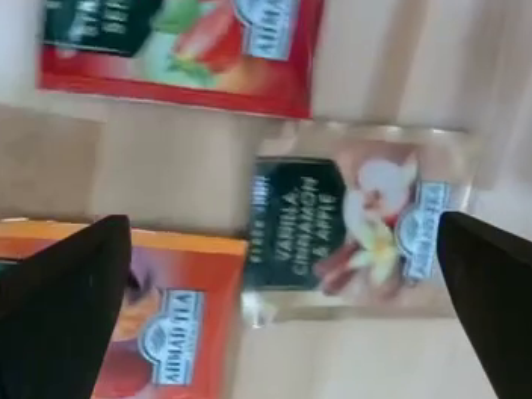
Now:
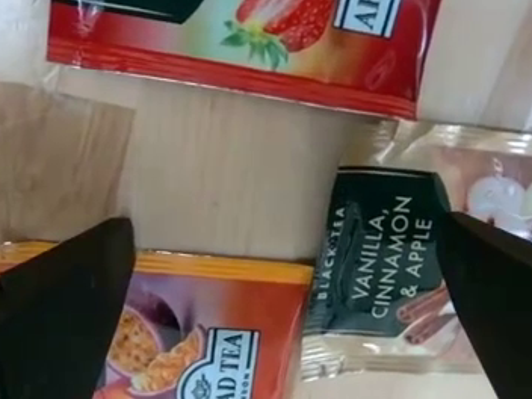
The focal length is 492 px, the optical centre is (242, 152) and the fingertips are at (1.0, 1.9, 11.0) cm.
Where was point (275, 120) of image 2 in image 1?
[207, 125]
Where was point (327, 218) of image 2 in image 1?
[251, 197]
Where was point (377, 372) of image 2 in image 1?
[303, 320]
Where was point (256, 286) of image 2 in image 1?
[201, 256]
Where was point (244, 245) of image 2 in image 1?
[189, 219]
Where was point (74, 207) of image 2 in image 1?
[60, 196]
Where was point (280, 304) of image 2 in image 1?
[221, 270]
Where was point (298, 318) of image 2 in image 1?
[236, 280]
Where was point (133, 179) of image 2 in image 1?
[105, 174]
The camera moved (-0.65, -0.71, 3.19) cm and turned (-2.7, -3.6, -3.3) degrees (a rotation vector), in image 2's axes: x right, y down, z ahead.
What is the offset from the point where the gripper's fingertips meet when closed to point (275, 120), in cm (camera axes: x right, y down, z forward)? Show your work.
Match in image 1: (207, 125)
Lens distortion: small
Without the rotation = (207, 125) rotated by (2.7, 3.6, 3.3) degrees = (240, 101)
Shift in x = 240 − 275 = -35 px
Pixels from centre = 240 − 242 = -2 px
Depth = (focal length × move right − pixels from centre × move ahead) ÷ shift = (492 × (-0.65) − (-2) × 3.19) ÷ (-35) = (-319.8 − (-6.38)) ÷ (-35) = -313.42 ÷ (-35) = 9.0 cm
Right of the camera = (x − centre x) × depth ÷ focal length = (275 − 242) × 9.0 ÷ 492 = 0.6 cm
Down from the camera = (y − centre y) × depth ÷ focal length = (120 − 152) × 9.0 ÷ 492 = -0.6 cm
Offset = (right, down, depth) − fingertips = (0.6, -0.6, 9.0) − (1.0, 1.9, 11.0) = (-0.4, -2.5, -2.0) cm
Between the fingers? no
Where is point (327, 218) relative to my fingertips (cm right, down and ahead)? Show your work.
Match in image 1: (251, 197)
Lens distortion: small
Without the rotation = (251, 197) rotated by (2.7, 3.6, 3.3) degrees = (280, 175)
Shift in x = 280 − 327 = -47 px
Pixels from centre = 280 − 242 = 38 px
Depth = (focal length × move right − pixels from centre × move ahead) ÷ shift = (492 × (-0.65) − 38 × 3.19) ÷ (-47) = (-319.8 − 121.22) ÷ (-47) = -441.02 ÷ (-47) = 9.4 cm
Right of the camera = (x − centre x) × depth ÷ focal length = (327 − 242) × 9.4 ÷ 492 = 1.6 cm
Down from the camera = (y − centre y) × depth ÷ focal length = (218 − 152) × 9.4 ÷ 492 = 1.3 cm
Offset = (right, down, depth) − fingertips = (1.6, 1.3, 9.4) − (1.0, 1.9, 11.0) = (0.6, -0.6, -1.6) cm
Between the fingers? maybe
